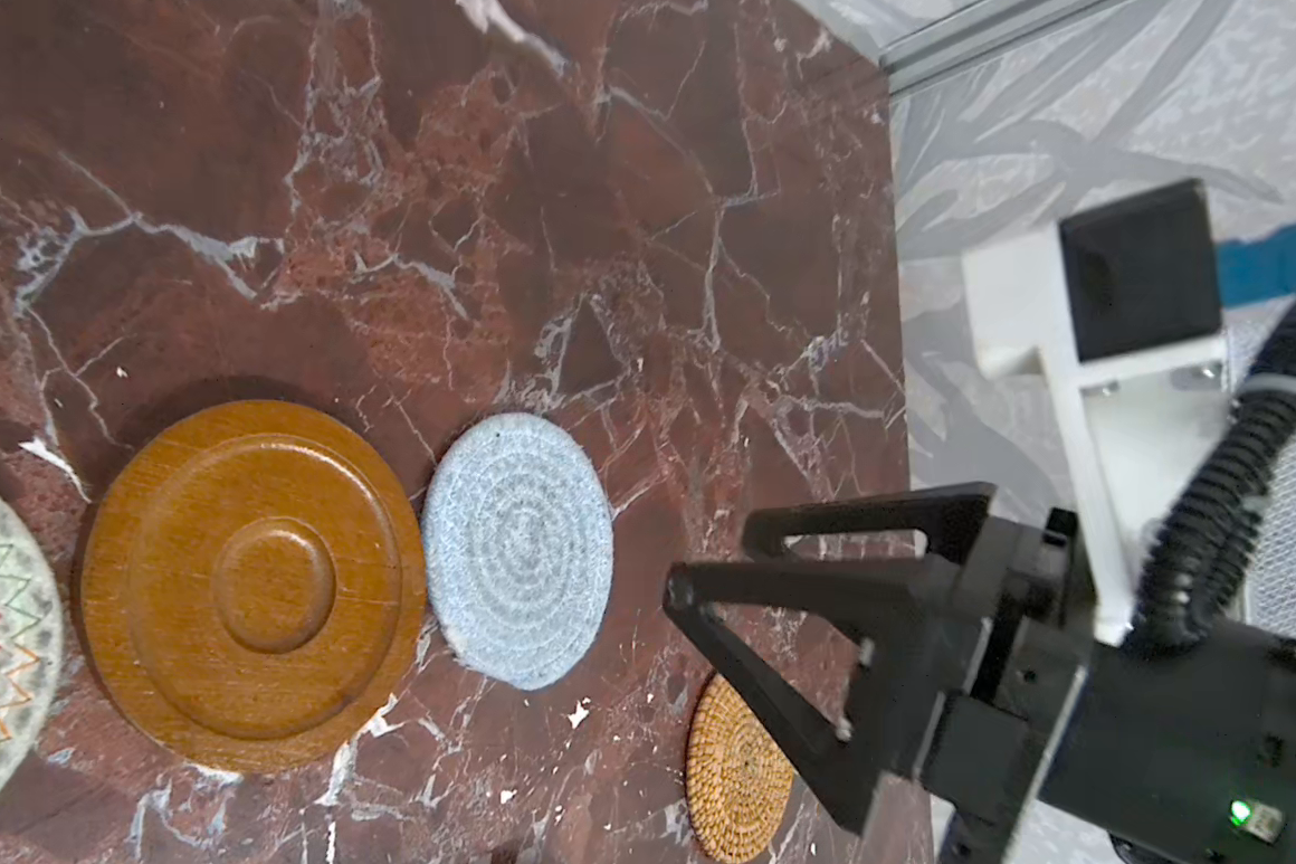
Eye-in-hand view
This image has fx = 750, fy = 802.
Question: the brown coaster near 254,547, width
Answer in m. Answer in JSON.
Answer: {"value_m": 0.107}

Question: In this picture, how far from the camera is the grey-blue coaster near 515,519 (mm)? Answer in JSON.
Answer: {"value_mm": 313}

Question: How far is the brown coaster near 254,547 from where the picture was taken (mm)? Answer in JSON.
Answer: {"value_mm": 239}

